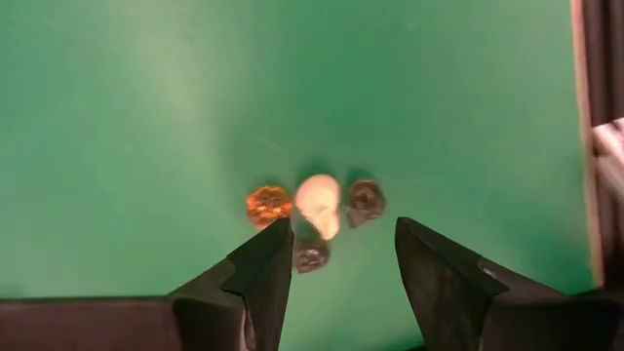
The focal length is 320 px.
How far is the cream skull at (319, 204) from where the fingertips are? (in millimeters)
19 mm
